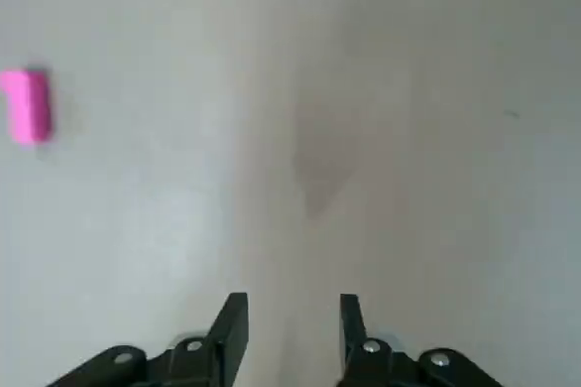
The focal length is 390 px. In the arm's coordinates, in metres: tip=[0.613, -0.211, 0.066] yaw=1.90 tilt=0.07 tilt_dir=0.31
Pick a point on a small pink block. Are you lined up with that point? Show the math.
Small pink block: at (26, 87)
Spot straight below the gripper: (302, 253)
Gap right in the picture ≈ -0.140 m
Gap up in the picture ≈ 0.092 m
Picture right, in the arm's axes = (cos(yaw), sin(yaw)) = (cos(1.90), sin(1.90)) = (-0.323, 0.946)
Picture up, in the arm's axes = (-sin(yaw), cos(yaw)) = (-0.946, -0.323)
Move = gap right · picture right + gap up · picture up = -0.140 · (-0.323, 0.946) + 0.092 · (-0.946, -0.323) = (-0.042, -0.162) m
New position = tip + move = (0.613, -0.211) + (-0.042, -0.162) = (0.571, -0.373) m
Distance to move = √((-0.042)² + (-0.162)²) = 0.167 m
Lined up (within 0.02 m)? 0.167 ≥ 0.02, so no
